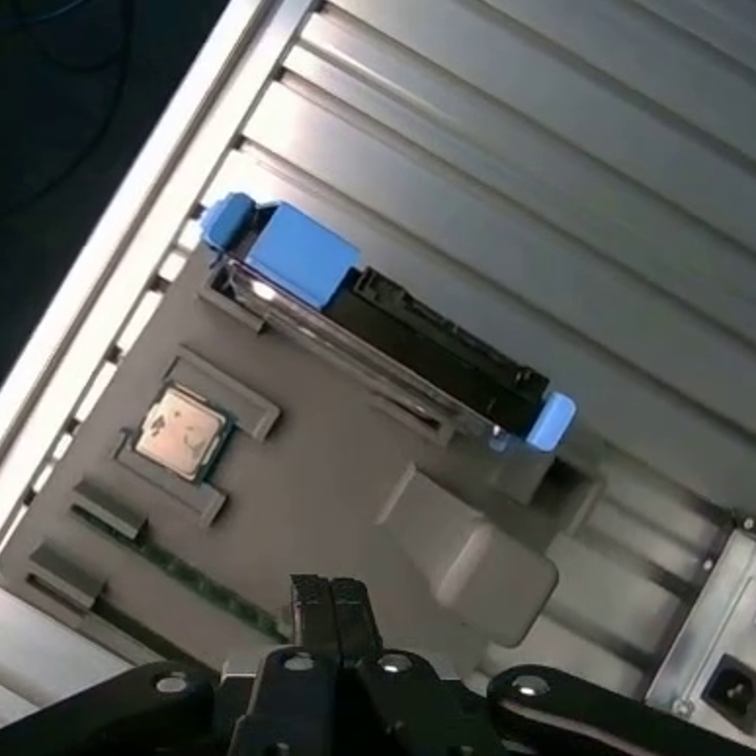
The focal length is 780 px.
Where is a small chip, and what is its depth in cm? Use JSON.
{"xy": [184, 430], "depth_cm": 35.3}
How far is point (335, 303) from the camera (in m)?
0.219
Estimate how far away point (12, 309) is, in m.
1.190
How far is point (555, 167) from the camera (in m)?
0.379
